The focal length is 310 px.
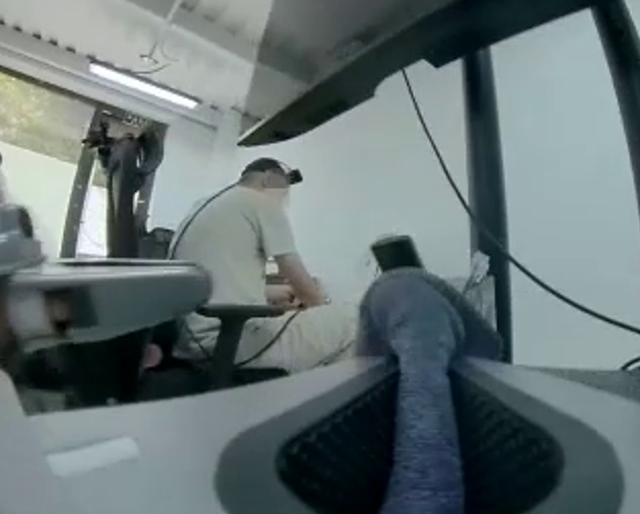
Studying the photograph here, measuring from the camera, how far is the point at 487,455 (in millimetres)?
75

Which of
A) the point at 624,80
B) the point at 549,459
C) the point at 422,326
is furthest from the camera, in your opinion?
the point at 624,80

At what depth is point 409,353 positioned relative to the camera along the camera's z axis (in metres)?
0.099

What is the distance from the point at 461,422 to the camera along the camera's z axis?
0.292 feet

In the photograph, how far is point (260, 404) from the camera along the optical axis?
81mm

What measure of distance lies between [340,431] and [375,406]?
1.6 centimetres

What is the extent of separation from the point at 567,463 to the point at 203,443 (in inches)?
2.89

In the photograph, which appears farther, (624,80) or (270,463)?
(624,80)

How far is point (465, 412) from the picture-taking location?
0.087 meters

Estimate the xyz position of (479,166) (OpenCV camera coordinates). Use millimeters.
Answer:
(196, -112, 339)

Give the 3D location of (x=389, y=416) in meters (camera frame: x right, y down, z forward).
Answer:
(0.019, 0.052, 0.095)

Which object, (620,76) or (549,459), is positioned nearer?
(549,459)

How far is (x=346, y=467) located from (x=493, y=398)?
4.4 cm

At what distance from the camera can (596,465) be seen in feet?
0.126

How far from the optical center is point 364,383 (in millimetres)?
90

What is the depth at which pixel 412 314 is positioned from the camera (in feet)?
0.343

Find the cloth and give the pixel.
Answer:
[418,465]
